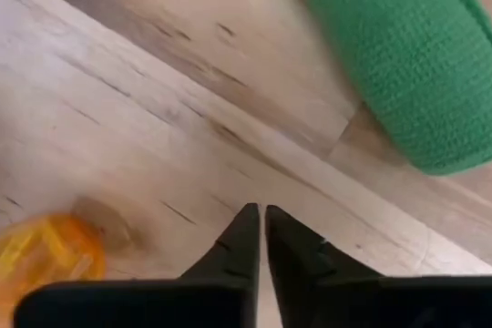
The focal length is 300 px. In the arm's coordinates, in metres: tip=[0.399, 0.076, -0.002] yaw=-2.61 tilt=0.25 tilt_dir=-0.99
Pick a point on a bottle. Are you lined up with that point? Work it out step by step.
Bottle: at (45, 251)
Where the gripper would land: (265, 211)
Gap right in the image: about -0.074 m
Gap up in the image: about -0.010 m
Image right, in the arm's axes = (cos(yaw), sin(yaw)) = (cos(-2.61), sin(-2.61)) = (-0.862, -0.507)
Image up, in the arm's axes = (-sin(yaw), cos(yaw)) = (0.507, -0.862)
Move = gap right * image right + gap up * image up = -0.074 * (-0.862, -0.507) + (-0.010) * (0.507, -0.862) = (0.059, 0.046) m
Target = tip + move = (0.399, 0.076) + (0.059, 0.046) = (0.458, 0.122) m
Distance to move = sqrt(0.059^2 + 0.046^2) = 0.075 m
Lined up (within 0.02 m)? 0.075 >= 0.02, so no
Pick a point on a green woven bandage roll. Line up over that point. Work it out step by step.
Green woven bandage roll: at (417, 46)
Where the gripper would land: (265, 211)
Gap right in the image: about 0.042 m
Gap up in the image: about 0.055 m
Image right, in the arm's axes = (cos(yaw), sin(yaw)) = (cos(-2.61), sin(-2.61)) = (-0.862, -0.507)
Image up, in the arm's axes = (-sin(yaw), cos(yaw)) = (0.507, -0.862)
Move = gap right * image right + gap up * image up = 0.042 * (-0.862, -0.507) + 0.055 * (0.507, -0.862) = (-0.008, -0.069) m
Target = tip + move = (0.399, 0.076) + (-0.008, -0.069) = (0.391, 0.007) m
Distance to move = sqrt((-0.008)^2 + (-0.069)^2) = 0.069 m
Lined up to begin with (within 0.02 m)? 0.069 >= 0.02, so no
